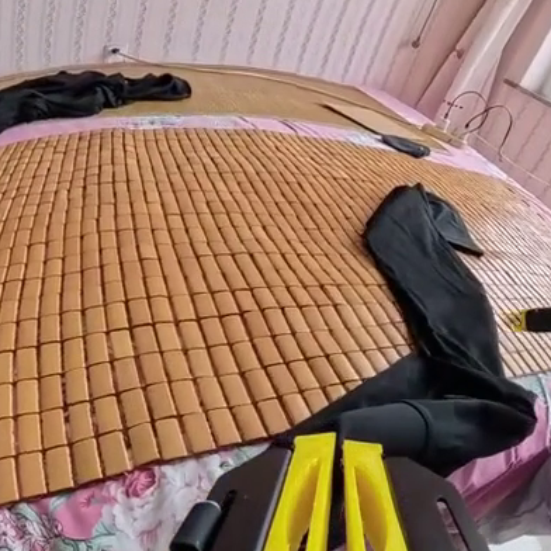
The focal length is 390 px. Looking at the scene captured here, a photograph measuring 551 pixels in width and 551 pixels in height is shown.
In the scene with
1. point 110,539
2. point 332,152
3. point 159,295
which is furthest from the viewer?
point 332,152

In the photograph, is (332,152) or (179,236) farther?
(332,152)

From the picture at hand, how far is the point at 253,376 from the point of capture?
43.5 centimetres

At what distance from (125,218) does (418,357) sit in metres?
0.51

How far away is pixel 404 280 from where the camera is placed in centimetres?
66.4

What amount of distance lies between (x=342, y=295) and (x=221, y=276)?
17.7 centimetres

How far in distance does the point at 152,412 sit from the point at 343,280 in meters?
0.36

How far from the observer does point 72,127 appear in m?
1.04

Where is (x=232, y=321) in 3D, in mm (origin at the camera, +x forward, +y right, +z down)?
(502, -54, 55)

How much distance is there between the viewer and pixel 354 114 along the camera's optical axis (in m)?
1.66

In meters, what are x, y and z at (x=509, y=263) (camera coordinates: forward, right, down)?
(0.867, 0.547, -0.064)

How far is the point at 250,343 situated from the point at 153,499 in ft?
0.72

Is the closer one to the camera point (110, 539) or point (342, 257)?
point (110, 539)

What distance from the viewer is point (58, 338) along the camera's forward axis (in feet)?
1.42

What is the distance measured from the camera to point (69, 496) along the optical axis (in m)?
0.29

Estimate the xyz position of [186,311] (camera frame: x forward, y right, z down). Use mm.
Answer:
(501, -111, 40)

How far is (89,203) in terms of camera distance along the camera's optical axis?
27.24 inches

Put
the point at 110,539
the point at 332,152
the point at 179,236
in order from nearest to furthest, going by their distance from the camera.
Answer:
1. the point at 110,539
2. the point at 179,236
3. the point at 332,152

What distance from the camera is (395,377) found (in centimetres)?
46.0

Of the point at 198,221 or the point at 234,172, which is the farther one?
the point at 234,172

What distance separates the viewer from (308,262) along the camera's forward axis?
65.1cm

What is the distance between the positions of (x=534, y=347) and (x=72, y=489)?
72.2 cm

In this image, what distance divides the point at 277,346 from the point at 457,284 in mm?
395
